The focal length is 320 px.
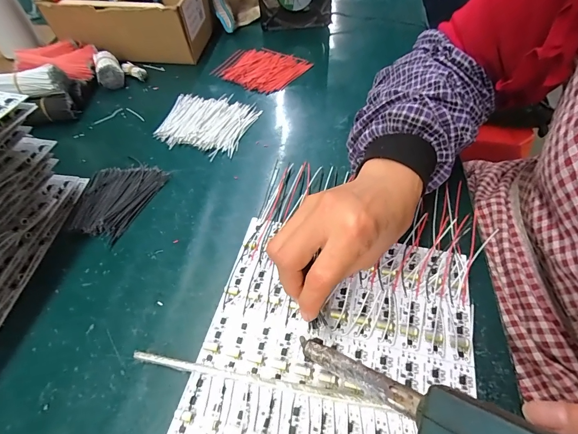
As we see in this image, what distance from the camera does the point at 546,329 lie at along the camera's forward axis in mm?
276

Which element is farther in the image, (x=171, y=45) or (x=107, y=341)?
(x=171, y=45)

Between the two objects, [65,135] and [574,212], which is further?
[65,135]

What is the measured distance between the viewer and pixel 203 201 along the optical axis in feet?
1.094

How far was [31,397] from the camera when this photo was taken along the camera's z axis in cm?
22.9

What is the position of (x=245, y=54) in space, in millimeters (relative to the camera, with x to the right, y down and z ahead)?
(-68, -256, 496)

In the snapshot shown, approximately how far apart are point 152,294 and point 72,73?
0.379 metres

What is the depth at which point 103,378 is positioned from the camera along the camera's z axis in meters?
0.234

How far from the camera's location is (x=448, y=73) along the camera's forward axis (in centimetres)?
29.8

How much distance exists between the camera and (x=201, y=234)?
30.6 centimetres

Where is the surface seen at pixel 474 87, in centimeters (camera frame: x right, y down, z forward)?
(18.1, -12.6, 30.8)

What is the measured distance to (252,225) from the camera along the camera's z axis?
1.010 ft

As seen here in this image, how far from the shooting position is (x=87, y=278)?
28.7 centimetres

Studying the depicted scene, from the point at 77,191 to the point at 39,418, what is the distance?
0.727 feet

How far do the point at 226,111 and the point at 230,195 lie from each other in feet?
0.459

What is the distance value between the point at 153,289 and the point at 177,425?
10.9 cm

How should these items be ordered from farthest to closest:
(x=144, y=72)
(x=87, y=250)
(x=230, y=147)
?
1. (x=144, y=72)
2. (x=230, y=147)
3. (x=87, y=250)

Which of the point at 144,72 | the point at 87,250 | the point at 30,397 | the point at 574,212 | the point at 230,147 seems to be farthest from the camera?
the point at 144,72

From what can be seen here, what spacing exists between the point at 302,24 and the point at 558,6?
15.85 inches

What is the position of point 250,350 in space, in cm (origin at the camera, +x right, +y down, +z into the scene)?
(-3.0, 10.1, 24.0)

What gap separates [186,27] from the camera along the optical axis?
45.8 centimetres

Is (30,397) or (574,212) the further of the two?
(30,397)

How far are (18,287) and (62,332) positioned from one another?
0.219 ft
